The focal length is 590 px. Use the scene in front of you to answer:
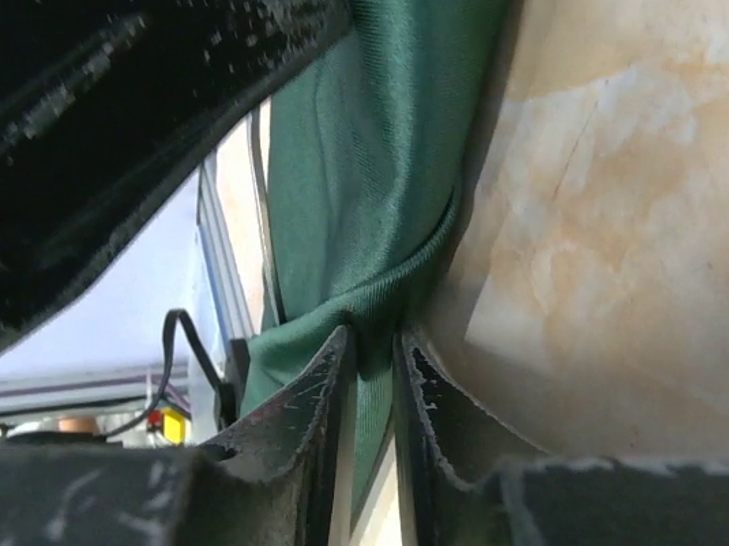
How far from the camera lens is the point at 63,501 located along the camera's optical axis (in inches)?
1.29

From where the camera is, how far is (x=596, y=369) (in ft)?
0.316

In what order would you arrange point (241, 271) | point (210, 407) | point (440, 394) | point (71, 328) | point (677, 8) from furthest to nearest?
point (71, 328) > point (210, 407) > point (241, 271) > point (440, 394) > point (677, 8)

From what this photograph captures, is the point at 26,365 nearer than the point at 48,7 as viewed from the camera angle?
No

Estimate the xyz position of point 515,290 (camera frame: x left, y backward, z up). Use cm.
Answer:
(-3.0, -11.6, -0.3)

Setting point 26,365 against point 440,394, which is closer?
point 440,394

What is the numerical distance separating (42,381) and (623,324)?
67.4cm

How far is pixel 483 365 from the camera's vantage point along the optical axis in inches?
5.06

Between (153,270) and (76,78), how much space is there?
0.538 meters

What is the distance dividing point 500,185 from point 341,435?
62 mm

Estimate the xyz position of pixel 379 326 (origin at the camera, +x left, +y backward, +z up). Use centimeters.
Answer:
(-0.4, -14.7, -1.3)

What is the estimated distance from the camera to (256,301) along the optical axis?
35.2 cm

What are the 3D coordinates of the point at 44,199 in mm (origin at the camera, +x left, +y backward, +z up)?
(53, -98, 12)

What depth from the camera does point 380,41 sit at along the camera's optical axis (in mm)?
114

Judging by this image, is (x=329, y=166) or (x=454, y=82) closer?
(x=454, y=82)

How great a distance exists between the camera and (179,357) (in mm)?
674

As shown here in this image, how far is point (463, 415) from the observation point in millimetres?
89

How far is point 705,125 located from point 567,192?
0.091 ft

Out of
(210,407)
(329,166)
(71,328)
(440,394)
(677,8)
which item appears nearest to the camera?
(677,8)

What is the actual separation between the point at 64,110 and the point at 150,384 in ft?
2.063

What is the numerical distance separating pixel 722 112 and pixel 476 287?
0.065m

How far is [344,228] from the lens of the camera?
6.32 inches

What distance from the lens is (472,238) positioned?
5.10 inches
